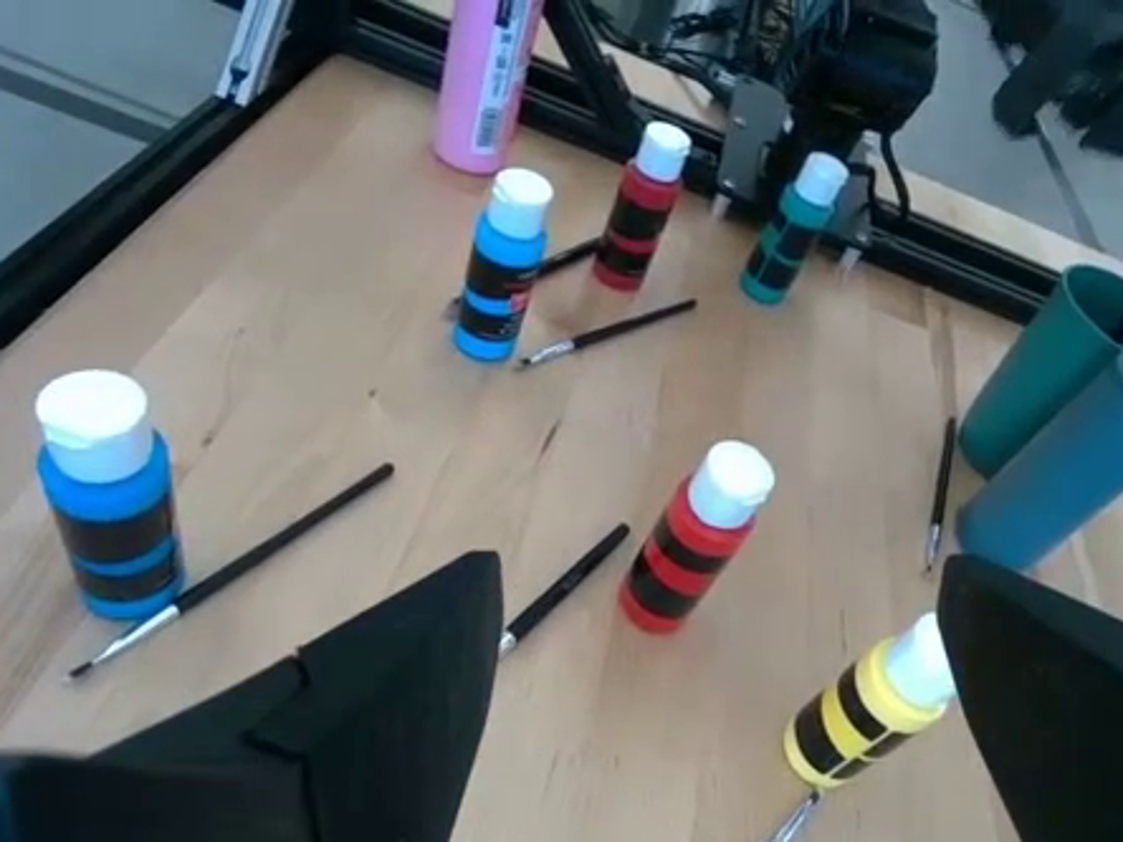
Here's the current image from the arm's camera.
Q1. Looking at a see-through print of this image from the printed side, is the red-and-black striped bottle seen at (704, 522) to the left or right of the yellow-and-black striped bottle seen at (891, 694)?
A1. left

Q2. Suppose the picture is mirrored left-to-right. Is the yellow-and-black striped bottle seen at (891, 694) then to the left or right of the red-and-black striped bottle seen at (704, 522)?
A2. left

